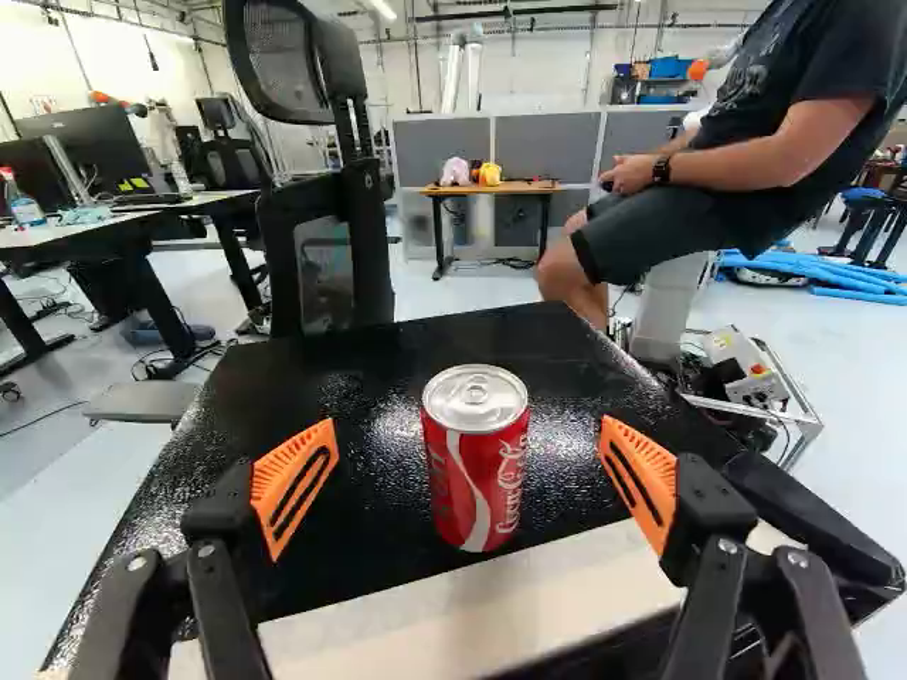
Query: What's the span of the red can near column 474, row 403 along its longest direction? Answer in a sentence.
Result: The length of the red can near column 474, row 403 is about 11.1 centimeters.
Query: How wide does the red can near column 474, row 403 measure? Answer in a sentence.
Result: To fit around the red can near column 474, row 403, the fingers should spread 5.0 centimeters.
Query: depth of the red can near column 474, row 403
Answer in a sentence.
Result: In camera coordinates, the red can near column 474, row 403 has a depth of 16.8 centimeters.
